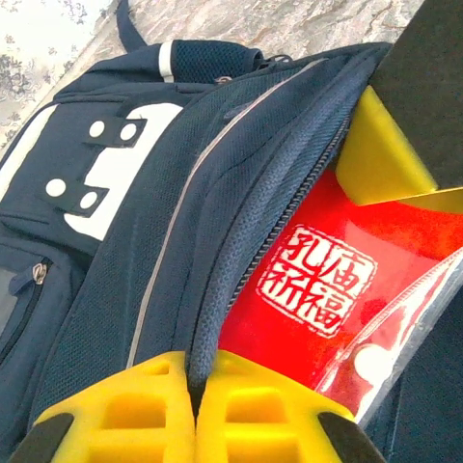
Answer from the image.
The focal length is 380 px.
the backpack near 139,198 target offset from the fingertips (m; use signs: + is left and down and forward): (0.025, -0.001, 0.116)
